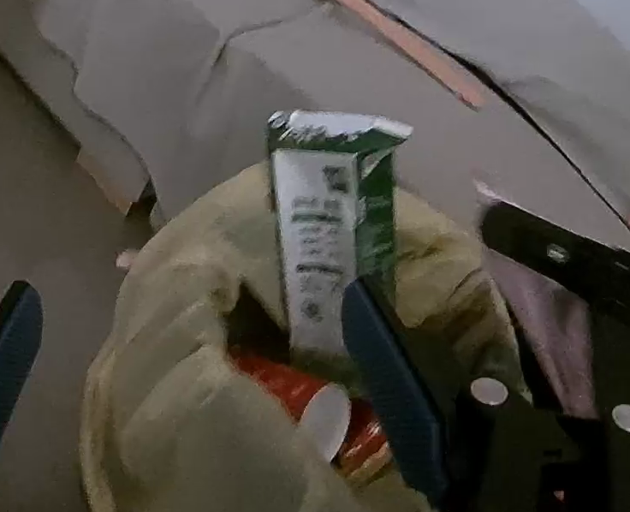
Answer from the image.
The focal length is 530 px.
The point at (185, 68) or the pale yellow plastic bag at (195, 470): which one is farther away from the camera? In this photo, of the point at (185, 68) and the pale yellow plastic bag at (195, 470), the more distant one is the point at (185, 68).
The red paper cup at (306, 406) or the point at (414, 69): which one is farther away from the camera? In this photo, of the red paper cup at (306, 406) and the point at (414, 69), the more distant one is the point at (414, 69).
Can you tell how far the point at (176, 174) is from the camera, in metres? From where the picture was taken, the point at (176, 174) is about 0.714 metres away.
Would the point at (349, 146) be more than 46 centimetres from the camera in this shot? No
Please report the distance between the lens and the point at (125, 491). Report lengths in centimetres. The estimated depth of the point at (125, 491) from the camera is 21.7 centimetres.
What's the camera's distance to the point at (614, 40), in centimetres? Looking through the camera, the point at (614, 40) is about 92.9 centimetres away.
